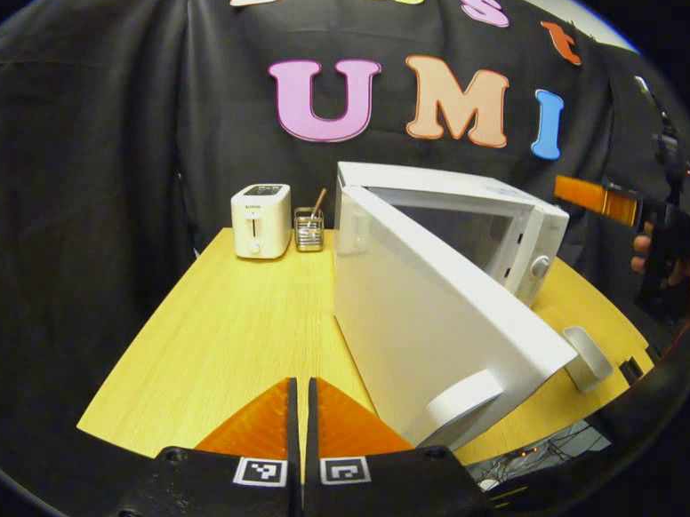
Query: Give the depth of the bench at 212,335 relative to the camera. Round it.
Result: About 39 cm.
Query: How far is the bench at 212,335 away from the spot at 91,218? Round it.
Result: About 42 cm.
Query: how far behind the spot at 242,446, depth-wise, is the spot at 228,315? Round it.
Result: About 36 cm.
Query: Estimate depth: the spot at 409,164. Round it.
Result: About 77 cm.
